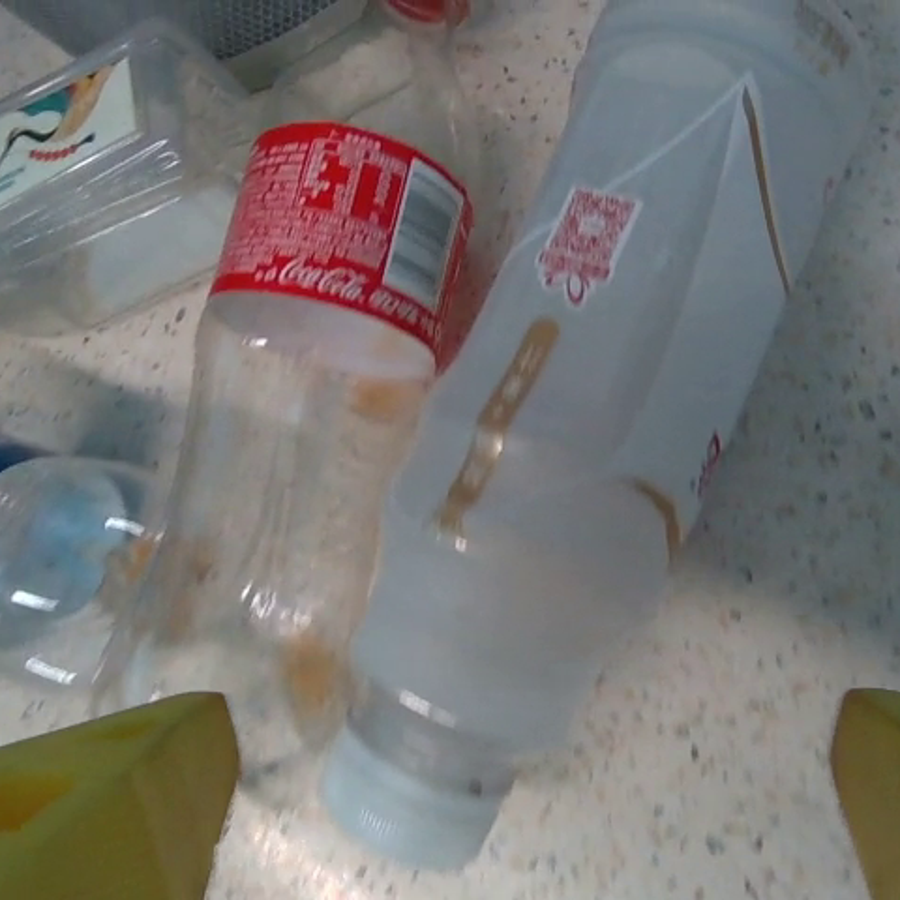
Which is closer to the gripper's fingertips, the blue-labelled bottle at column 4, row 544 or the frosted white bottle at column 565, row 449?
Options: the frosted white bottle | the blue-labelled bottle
the frosted white bottle
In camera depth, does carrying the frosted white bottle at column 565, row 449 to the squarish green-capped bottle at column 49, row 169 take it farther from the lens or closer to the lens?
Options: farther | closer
farther
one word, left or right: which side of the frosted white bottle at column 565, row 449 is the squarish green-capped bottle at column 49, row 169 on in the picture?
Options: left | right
left
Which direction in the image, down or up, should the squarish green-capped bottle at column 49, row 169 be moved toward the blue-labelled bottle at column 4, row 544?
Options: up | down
down
